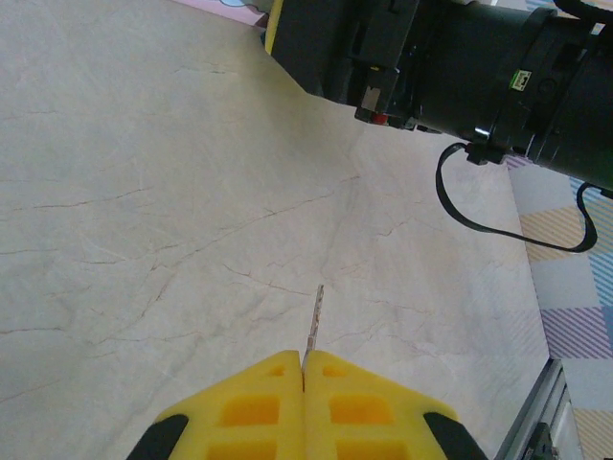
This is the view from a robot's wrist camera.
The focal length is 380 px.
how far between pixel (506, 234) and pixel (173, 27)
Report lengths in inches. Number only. 20.7
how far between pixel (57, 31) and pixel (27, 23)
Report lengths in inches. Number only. 0.4
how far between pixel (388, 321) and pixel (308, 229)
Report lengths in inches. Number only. 3.9
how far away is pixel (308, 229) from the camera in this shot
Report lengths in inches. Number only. 9.0
